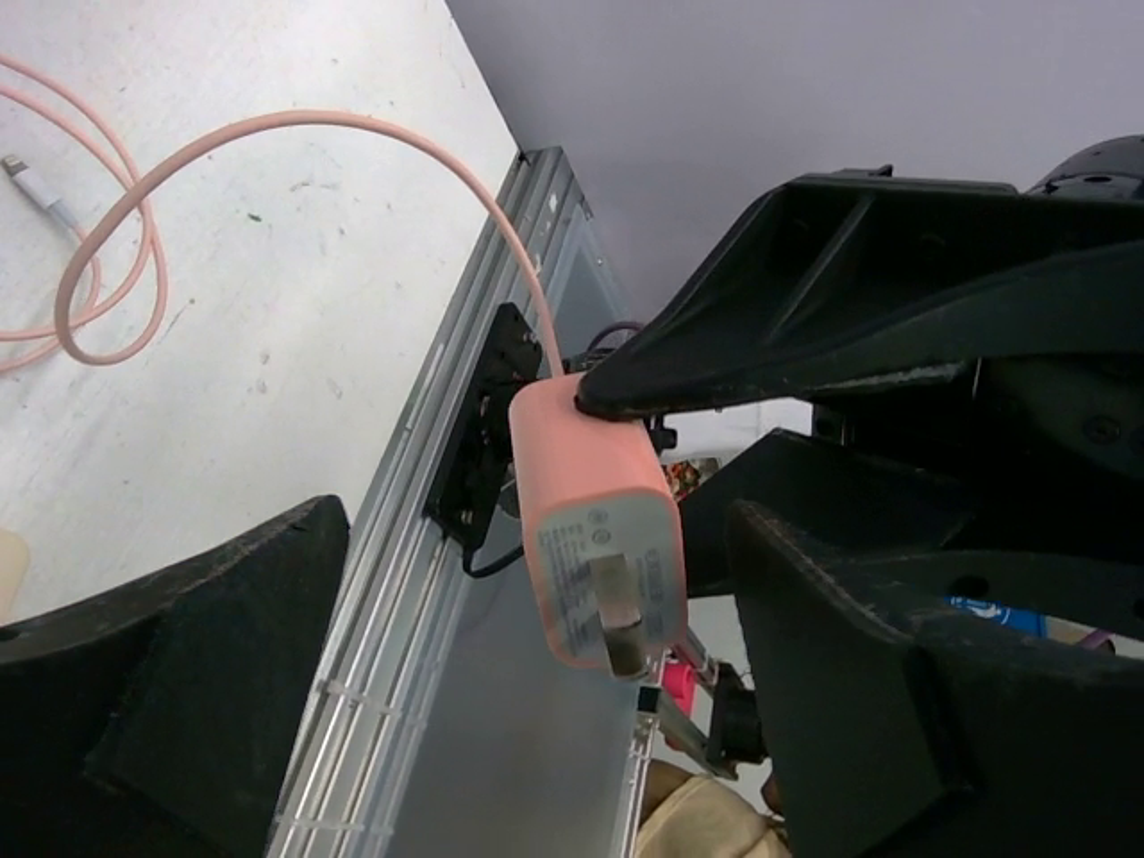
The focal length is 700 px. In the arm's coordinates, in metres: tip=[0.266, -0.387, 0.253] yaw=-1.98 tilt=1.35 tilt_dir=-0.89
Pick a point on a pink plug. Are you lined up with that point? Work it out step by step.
Pink plug: pixel (599, 535)
Where the gripper would land if it went straight down: left of the image
Error right in the image ≈ -0.020 m, after correcting for the viewing angle (in raw pixels, the point is right of the landing spot)
Error up in the image ≈ -0.004 m
Image right, in the arm's axes = (cos(yaw), sin(yaw)) = (cos(-1.98), sin(-1.98)) = (-0.398, -0.917)
Image up, in the arm's axes = (-sin(yaw), cos(yaw)) = (0.917, -0.398)
Move = error right × image right + error up × image up = -0.020 × (-0.398, -0.917) + (-0.004) × (0.917, -0.398) = (0.004, 0.020) m
Target = tip + move = (0.266, -0.387) + (0.004, 0.020) = (0.270, -0.367) m
Length of the move = √(0.004² + 0.020²) = 0.02040 m
Lined up (within 0.02 m)? 0.02040 ≥ 0.02, so no
